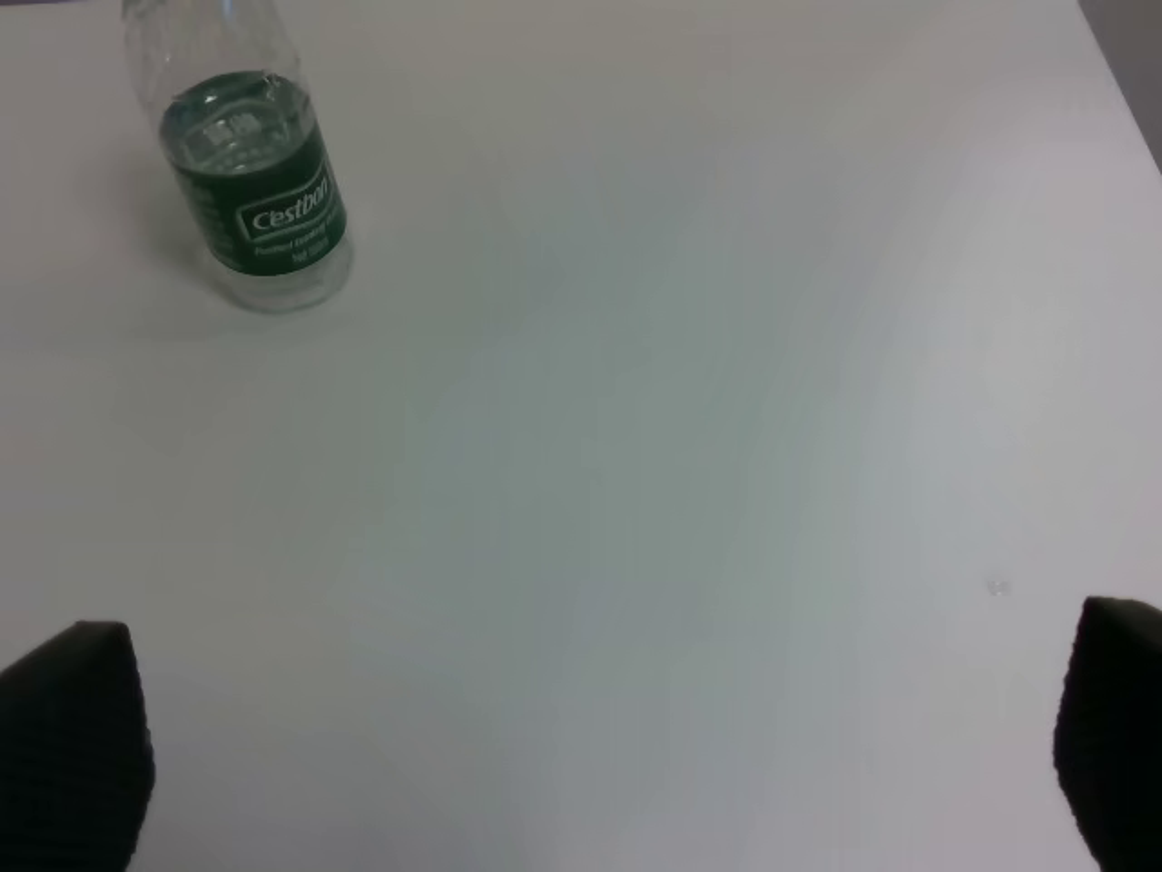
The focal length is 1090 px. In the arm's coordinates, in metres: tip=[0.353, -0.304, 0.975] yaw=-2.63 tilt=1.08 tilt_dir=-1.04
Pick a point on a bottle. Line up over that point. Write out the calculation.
Bottle: at (246, 173)
Where the gripper would land: below the image
Gap right in the image: about -0.129 m
Gap up in the image: about 0.282 m
Image right, in the arm's axes = (cos(yaw), sin(yaw)) = (cos(-2.63), sin(-2.63)) = (-0.872, -0.490)
Image up, in the arm's axes = (-sin(yaw), cos(yaw)) = (0.490, -0.872)
Move = gap right * image right + gap up * image up = -0.129 * (-0.872, -0.490) + 0.282 * (0.490, -0.872) = (0.251, -0.183) m
Target = tip + move = (0.353, -0.304) + (0.251, -0.183) = (0.604, -0.487) m
Distance to move = sqrt(0.251^2 + (-0.183)^2) = 0.311 m
Lined up before moving (within 0.02 m)? 0.311 >= 0.02, so no
